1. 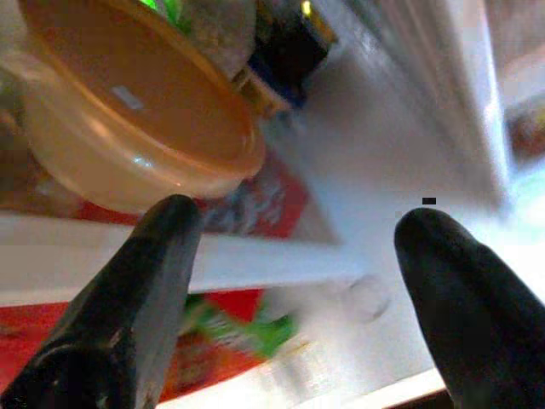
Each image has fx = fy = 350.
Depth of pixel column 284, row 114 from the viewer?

46.7 centimetres

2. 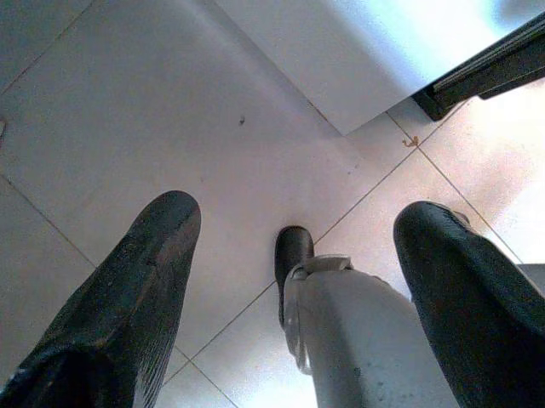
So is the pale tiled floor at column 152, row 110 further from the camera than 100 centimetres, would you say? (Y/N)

N

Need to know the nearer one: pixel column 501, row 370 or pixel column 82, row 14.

pixel column 501, row 370

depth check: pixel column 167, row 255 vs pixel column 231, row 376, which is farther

pixel column 231, row 376

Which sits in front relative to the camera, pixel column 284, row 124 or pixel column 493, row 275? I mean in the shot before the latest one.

pixel column 493, row 275

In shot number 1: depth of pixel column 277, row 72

45.0 centimetres

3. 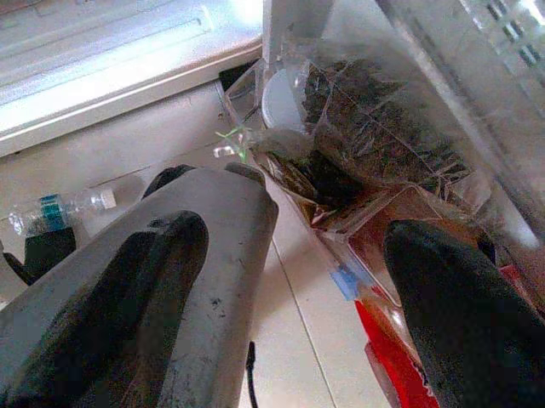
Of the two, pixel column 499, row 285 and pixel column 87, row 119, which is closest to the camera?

pixel column 499, row 285

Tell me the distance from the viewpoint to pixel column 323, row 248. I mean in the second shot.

62.8 centimetres

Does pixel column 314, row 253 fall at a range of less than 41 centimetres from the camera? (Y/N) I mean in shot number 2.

N

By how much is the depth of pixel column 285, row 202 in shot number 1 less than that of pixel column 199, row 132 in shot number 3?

14.0 centimetres

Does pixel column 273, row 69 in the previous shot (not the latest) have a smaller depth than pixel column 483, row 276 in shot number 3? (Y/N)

N

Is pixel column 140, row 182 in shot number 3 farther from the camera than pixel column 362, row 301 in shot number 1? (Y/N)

Y

